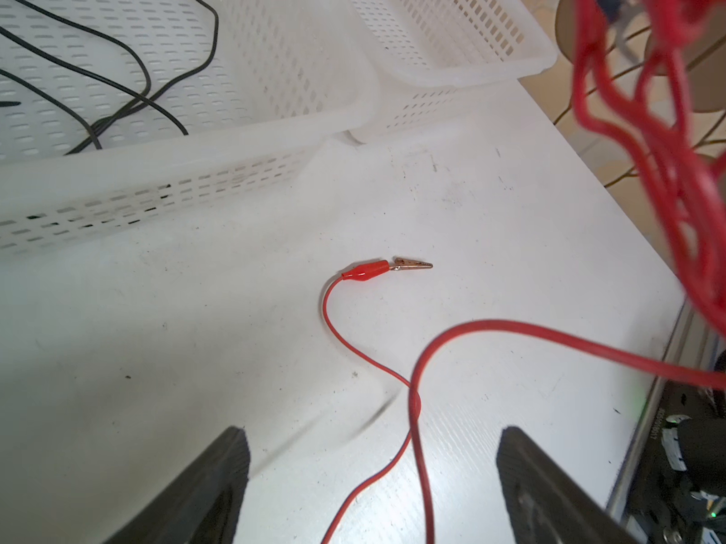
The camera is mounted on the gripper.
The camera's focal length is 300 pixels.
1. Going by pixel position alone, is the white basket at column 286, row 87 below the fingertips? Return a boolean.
false
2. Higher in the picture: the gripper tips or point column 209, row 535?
the gripper tips
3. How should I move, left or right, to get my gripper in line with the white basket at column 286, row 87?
left
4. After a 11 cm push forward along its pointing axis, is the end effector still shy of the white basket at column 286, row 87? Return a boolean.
true
